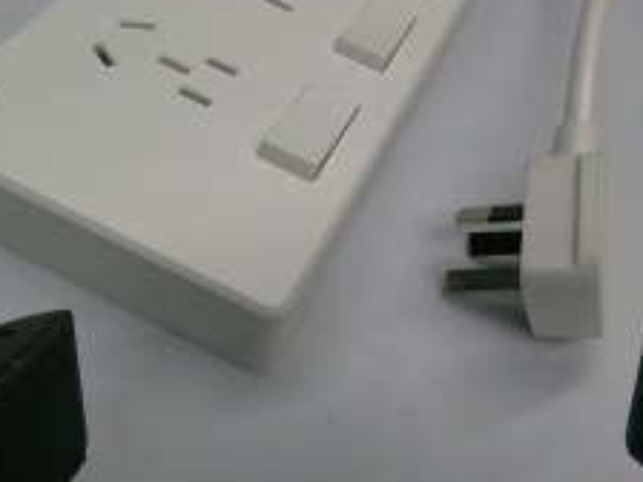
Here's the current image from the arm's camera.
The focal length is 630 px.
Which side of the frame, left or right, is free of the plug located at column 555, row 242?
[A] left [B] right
A

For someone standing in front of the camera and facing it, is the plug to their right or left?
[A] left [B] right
A

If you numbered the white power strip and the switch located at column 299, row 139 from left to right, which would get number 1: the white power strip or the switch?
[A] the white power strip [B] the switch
A

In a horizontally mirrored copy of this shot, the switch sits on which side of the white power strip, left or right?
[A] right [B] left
B

